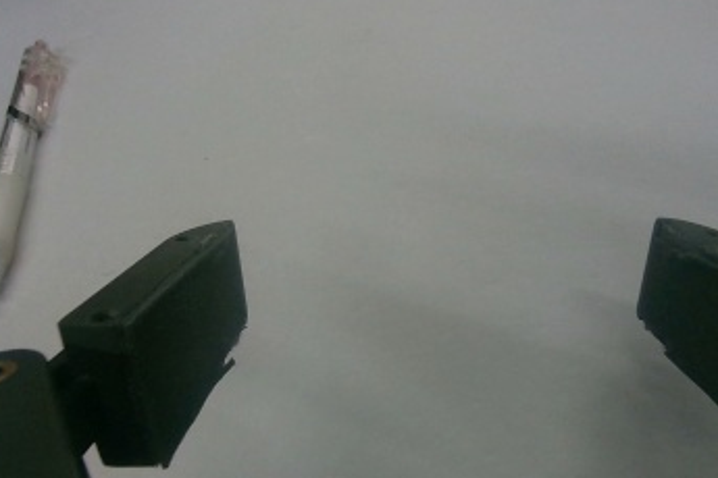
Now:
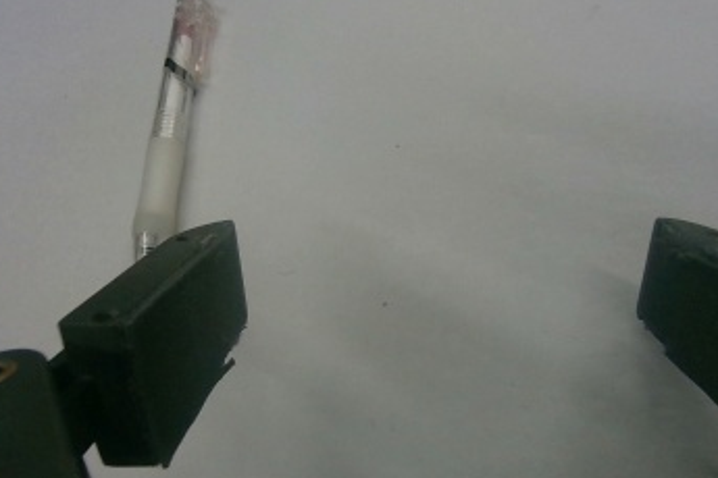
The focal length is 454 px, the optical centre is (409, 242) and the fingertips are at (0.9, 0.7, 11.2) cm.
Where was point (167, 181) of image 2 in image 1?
[6, 211]
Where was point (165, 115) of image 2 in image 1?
[6, 155]
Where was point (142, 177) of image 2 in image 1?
out of view
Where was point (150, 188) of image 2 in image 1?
out of view
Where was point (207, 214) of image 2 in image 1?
[49, 238]
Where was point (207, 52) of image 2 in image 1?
[52, 98]
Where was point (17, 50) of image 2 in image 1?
out of view
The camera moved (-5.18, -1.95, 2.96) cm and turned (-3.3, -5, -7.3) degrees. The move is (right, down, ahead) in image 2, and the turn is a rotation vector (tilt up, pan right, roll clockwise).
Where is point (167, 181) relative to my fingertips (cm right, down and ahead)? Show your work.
In image 1: (6, 211)
Lens distortion: small
Corrected for the turn = (6, 211) rotated by (3.3, 5, 7.3) degrees = (77, 142)
Shift in x = 77 - 167 = -90 px
Pixels from centre = 77 - 409 = -332 px
Depth = (focal length * move right - pixels from centre * move ahead) / shift = (454 * (-5.18) - (-332) * 2.96) / (-90) = (-2351.72 - (-982.72)) / (-90) = -1369 / (-90) = 15.2 cm
Right of the camera = (x - centre x) * depth / focal length = (167 - 409) * 15.2 / 454 = -8.1 cm
Down from the camera = (y - centre y) * depth / focal length = (181 - 242) * 15.2 / 454 = -2.0 cm
Offset = (right, down, depth) - fingertips = (-8.1, -2.0, 15.2) - (0.9, 0.7, 11.2) = (-9.0, -2.7, 4.0) cm
Between the fingers? no
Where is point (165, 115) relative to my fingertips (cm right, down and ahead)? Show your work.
In image 1: (6, 155)
Lens distortion: small
Corrected for the turn = (6, 155) rotated by (3.3, 5, 7.3) degrees = (81, 89)
Shift in x = 81 - 165 = -84 px
Pixels from centre = 81 - 409 = -328 px
Depth = (focal length * move right - pixels from centre * move ahead) / shift = (454 * (-5.18) - (-328) * 2.96) / (-84) = (-2351.72 - (-970.88)) / (-84) = -1380.84 / (-84) = 16.4 cm
Right of the camera = (x - centre x) * depth / focal length = (165 - 409) * 16.4 / 454 = -8.8 cm
Down from the camera = (y - centre y) * depth / focal length = (115 - 242) * 16.4 / 454 = -4.6 cm
Offset = (right, down, depth) - fingertips = (-8.8, -4.6, 16.4) - (0.9, 0.7, 11.2) = (-9.7, -5.3, 5.2) cm
Between the fingers? no
